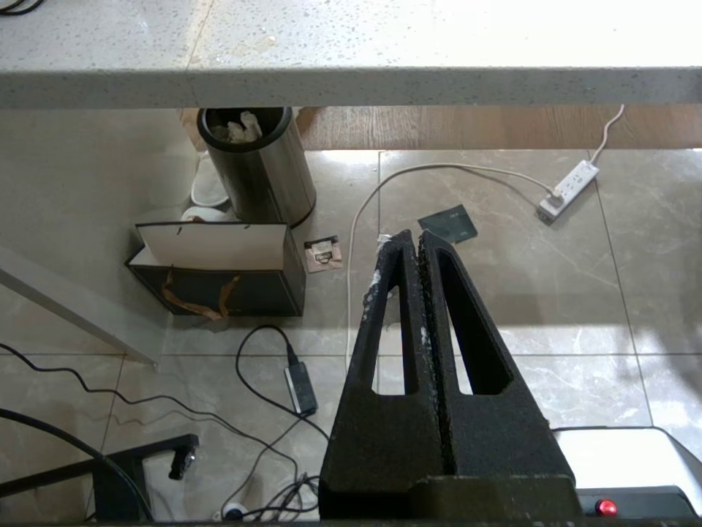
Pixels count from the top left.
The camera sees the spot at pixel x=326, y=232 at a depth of 126 cm.
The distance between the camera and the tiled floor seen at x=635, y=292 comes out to 112 cm.
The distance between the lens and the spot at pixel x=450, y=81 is 36 cm.
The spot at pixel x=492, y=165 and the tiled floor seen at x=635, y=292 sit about 50 cm from each other.
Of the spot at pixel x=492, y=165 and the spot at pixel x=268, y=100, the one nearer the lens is the spot at pixel x=268, y=100.
